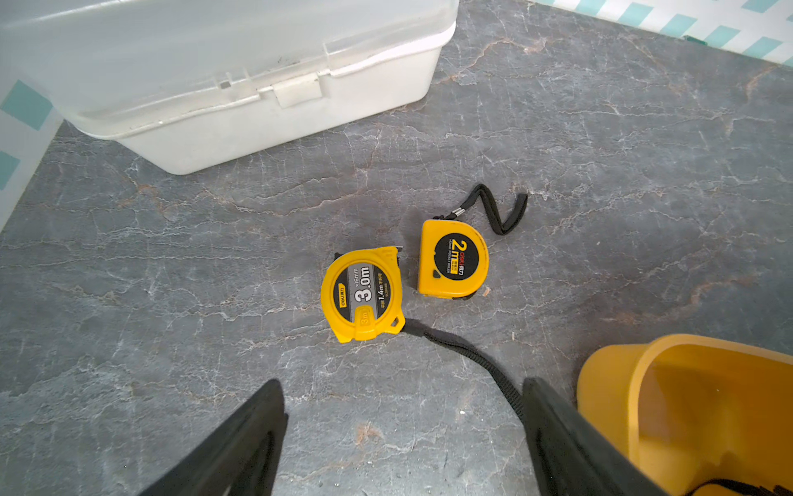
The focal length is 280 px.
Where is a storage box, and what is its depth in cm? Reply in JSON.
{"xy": [202, 81], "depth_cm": 16.6}
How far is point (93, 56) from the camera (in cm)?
13.8
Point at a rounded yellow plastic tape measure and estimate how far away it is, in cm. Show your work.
Location: (362, 283)
Edge pixels: (320, 300), (402, 290)
Size in pixels = √((402 − 320)² + (300 − 290)²) = 83 px
Real size ≈ 5.7 cm
Depth = focal length × real size / size in pixels = 280 × 5.7 / 83 = 19.2 cm
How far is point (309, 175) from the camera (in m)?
0.246
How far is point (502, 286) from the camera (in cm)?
23.9
